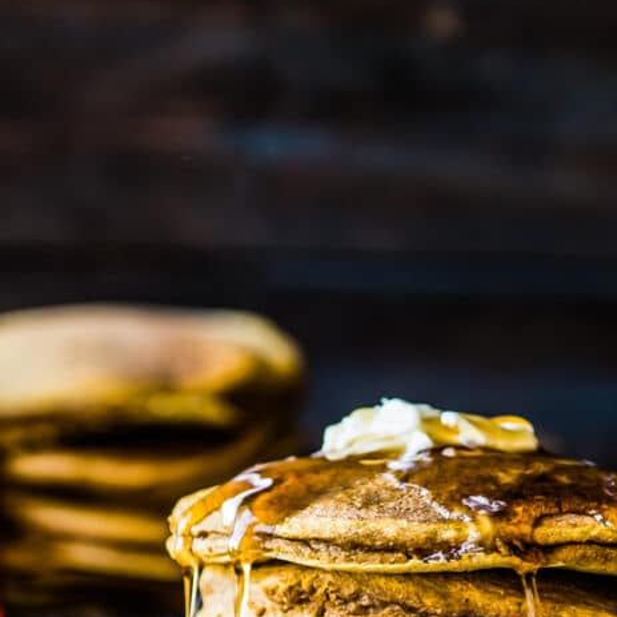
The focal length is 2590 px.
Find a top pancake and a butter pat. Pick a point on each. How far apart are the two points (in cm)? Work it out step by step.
Top pancake: pixel (448, 516), depth ≈ 50.9 cm
Butter pat: pixel (423, 431), depth ≈ 55.2 cm
Difference across the image ≈ 2.0 cm
Depth difference = 55.2 − 50.9 = 4.3 cm
Straight-line distance = √(difference across the image² + depth difference²) = √(2.0² + 4.3²) = 4.7 cm
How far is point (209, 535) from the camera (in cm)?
53.6
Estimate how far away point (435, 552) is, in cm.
50.7
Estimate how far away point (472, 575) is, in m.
0.514
